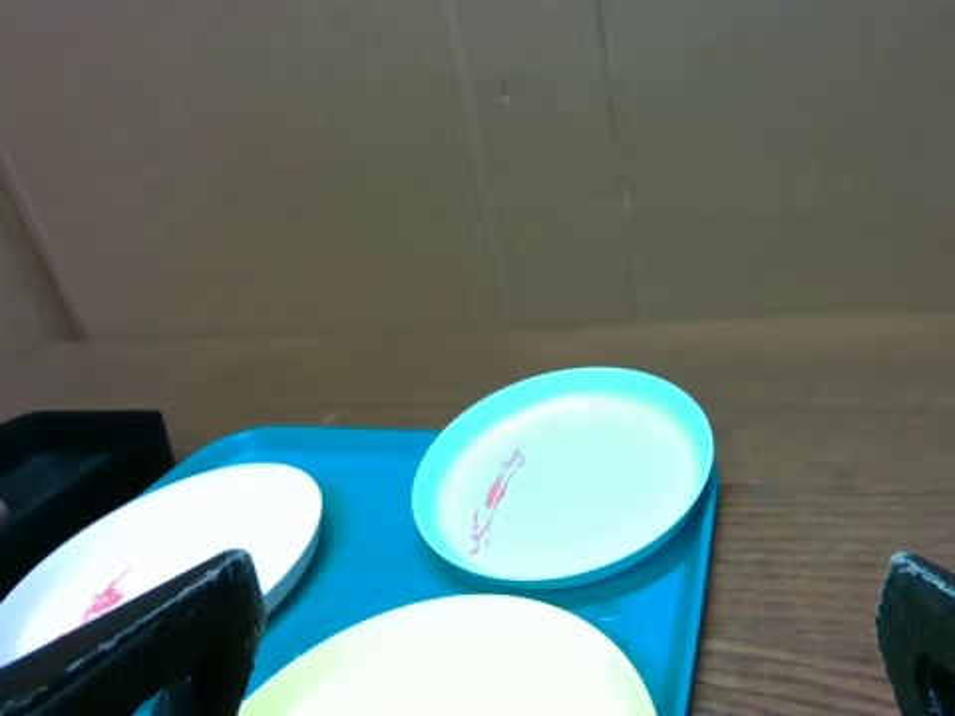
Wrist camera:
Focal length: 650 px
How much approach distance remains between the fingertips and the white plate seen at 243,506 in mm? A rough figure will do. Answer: 285
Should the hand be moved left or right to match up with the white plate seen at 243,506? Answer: left
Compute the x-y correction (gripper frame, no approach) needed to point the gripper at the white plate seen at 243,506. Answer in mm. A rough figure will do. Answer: 224 left, then 206 down
